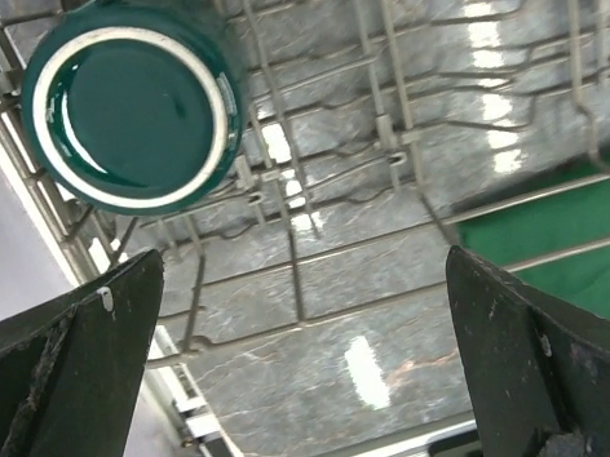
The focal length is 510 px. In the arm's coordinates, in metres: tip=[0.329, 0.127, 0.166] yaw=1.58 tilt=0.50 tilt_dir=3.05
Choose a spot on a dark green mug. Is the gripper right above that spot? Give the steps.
Dark green mug: at (135, 91)
Spot straight below the gripper: (293, 128)
Error right in the picture ≈ -0.059 m
Error up in the picture ≈ 0.041 m
Picture right, in the arm's axes = (cos(yaw), sin(yaw)) = (cos(1.58), sin(1.58)) = (-0.009, 1.000)
Picture up, in the arm's axes = (-sin(yaw), cos(yaw)) = (-1.000, -0.009)
Move = error right · picture right + error up · picture up = -0.059 · (-0.009, 1.000) + 0.041 · (-1.000, -0.009) = (-0.040, -0.059) m
Target = tip + move = (0.329, 0.127) + (-0.040, -0.059) = (0.289, 0.068) m
Length of the move = √((-0.040)² + (-0.059)²) = 0.071 m
Lined up (within 0.02 m)? 0.071 ≥ 0.02, so no
